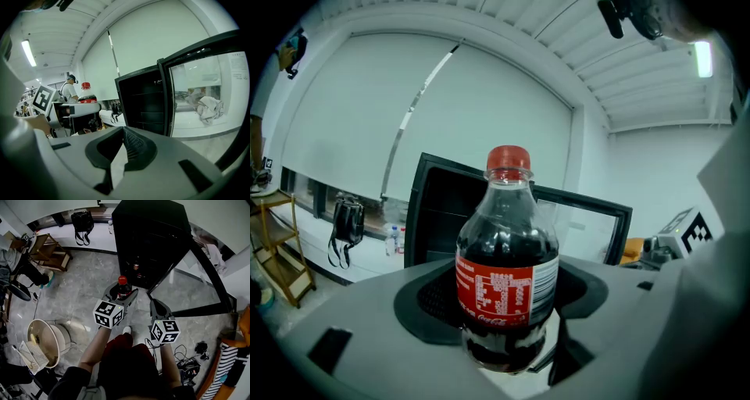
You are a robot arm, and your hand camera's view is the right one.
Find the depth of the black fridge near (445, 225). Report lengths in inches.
about 24.0 in
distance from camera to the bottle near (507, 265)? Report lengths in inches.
about 2.1 in
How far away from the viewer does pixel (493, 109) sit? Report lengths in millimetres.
about 914 mm
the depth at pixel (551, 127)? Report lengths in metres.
about 1.199 m
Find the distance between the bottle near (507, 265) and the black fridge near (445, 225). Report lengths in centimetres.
about 64.5 cm
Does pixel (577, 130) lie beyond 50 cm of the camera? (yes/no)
yes
